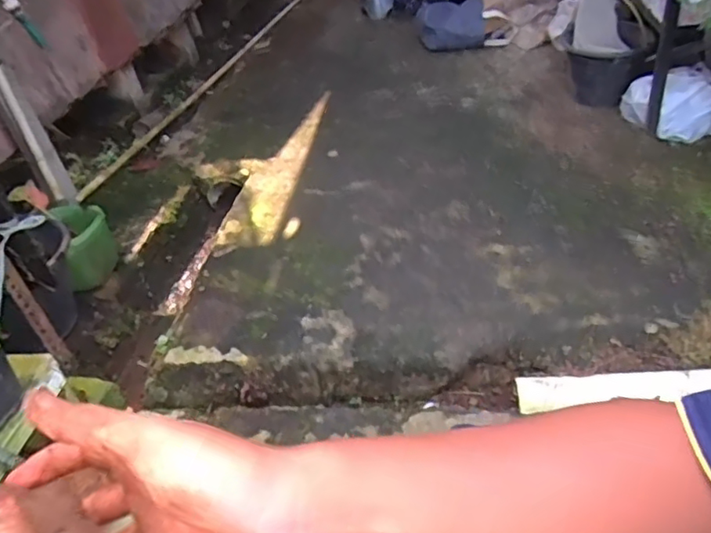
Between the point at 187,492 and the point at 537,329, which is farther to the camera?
the point at 537,329

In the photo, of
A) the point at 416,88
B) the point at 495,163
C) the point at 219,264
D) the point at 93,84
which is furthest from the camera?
the point at 416,88

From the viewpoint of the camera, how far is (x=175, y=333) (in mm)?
1263

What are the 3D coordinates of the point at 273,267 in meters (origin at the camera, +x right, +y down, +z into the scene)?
(-0.191, 0.000, 1.373)

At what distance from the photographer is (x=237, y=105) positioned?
2054mm

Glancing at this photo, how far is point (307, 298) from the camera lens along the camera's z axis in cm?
127.3

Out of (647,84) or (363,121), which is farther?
(363,121)

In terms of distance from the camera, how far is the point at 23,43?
152.6cm

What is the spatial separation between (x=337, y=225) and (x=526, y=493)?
1.148 m

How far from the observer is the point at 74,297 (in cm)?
132.8

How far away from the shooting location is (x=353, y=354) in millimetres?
1143

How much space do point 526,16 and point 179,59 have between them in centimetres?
142.5

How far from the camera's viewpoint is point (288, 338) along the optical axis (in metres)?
1.206

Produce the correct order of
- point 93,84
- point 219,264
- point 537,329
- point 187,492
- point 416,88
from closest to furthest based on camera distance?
point 187,492
point 537,329
point 219,264
point 93,84
point 416,88

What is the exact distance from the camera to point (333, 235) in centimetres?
142.3

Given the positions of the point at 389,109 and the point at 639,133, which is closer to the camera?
the point at 639,133

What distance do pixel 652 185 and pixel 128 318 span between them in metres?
1.353

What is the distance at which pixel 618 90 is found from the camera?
5.588ft

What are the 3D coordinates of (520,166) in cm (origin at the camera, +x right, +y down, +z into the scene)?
(45.7, -27.8, 156.3)

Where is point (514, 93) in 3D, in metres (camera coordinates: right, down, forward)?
(0.469, -0.510, 1.649)

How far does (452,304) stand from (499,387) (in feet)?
0.618

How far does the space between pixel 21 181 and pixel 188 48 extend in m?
1.091

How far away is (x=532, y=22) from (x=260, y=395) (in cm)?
193.0
